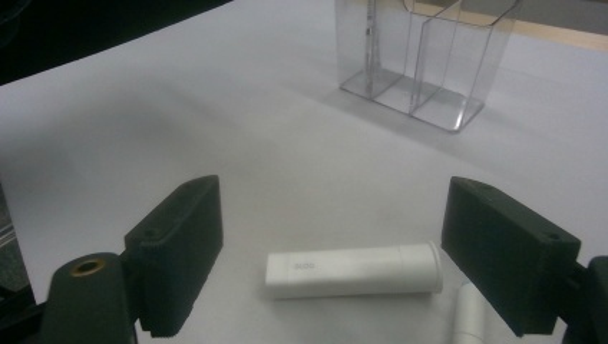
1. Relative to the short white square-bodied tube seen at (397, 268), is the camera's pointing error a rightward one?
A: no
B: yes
A
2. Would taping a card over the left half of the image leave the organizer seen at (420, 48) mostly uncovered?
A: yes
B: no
A
